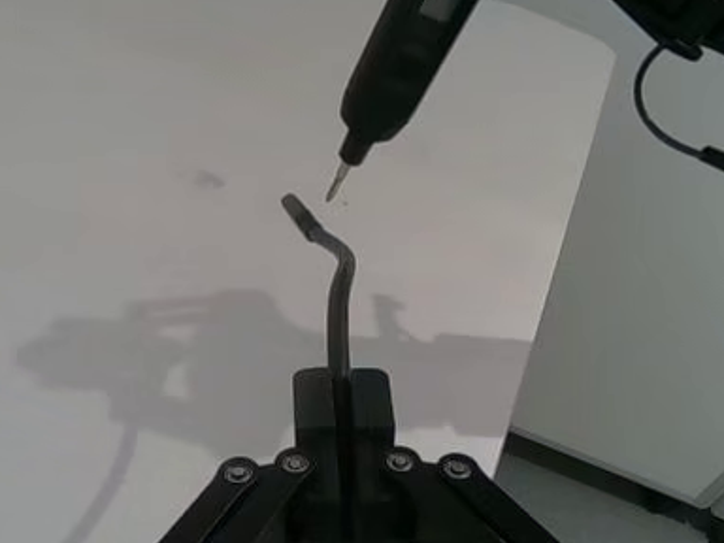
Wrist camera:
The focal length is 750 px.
So how far away from us is the spot at (138, 449) in this picture? Measure in inches. Round it.
Approximately 11 inches.
What's the camera's distance to the spot at (634, 198)? Measure in inches. Round it.
Close to 35 inches.
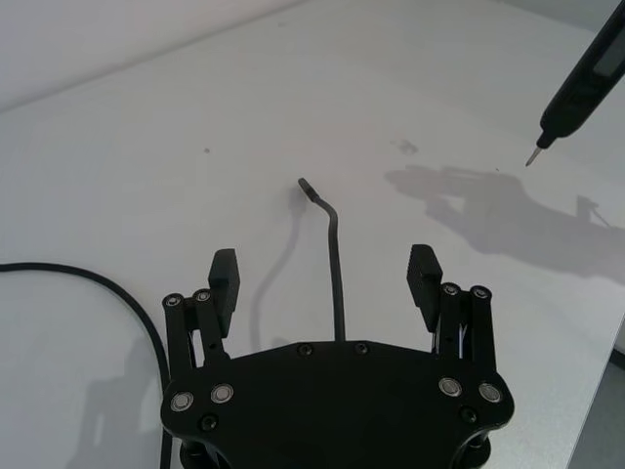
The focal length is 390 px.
So how far away from us is the spot at (572, 182) in this picture? Measure in inches. Round it.
Approximately 13 inches.
What's the camera's distance to the desk at (146, 117)? Measure in inches. Round it.
Close to 14 inches.
